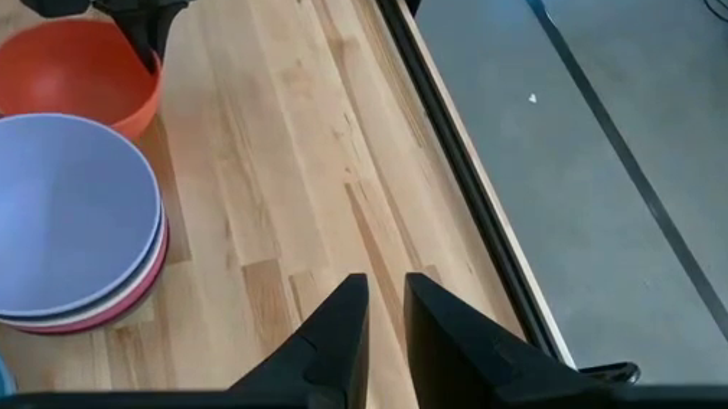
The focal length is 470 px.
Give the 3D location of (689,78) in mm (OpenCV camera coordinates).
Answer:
(1608, -623, 2354)

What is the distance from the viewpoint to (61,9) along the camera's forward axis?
14.84 inches

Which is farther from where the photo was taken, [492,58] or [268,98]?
[492,58]

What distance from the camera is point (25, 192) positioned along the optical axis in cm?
37.4

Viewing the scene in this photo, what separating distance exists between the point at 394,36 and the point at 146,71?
34.3 centimetres

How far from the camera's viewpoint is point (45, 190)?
38.2 cm

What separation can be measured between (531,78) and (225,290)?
76.91 inches

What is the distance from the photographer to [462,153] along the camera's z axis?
59.6cm

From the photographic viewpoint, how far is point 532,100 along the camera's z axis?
202.8 centimetres

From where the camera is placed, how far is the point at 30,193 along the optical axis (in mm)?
378

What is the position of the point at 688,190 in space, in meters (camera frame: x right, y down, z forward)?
(1.380, -0.058, 2.022)

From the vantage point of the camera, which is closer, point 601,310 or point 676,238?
point 601,310

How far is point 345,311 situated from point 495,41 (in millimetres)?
2264

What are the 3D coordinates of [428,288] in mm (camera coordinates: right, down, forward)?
(13, 17, 95)

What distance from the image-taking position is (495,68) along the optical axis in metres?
2.058

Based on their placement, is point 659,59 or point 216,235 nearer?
point 216,235

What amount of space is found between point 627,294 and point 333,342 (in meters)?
1.933

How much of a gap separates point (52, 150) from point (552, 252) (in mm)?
1659

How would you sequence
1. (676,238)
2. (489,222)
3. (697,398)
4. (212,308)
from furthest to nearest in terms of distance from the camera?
(676,238) → (489,222) → (212,308) → (697,398)

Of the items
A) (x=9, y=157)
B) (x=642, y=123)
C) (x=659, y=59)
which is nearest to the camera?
(x=9, y=157)

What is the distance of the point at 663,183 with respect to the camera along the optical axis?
2.002 metres

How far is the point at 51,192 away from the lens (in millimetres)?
385

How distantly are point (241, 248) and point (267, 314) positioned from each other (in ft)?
0.245
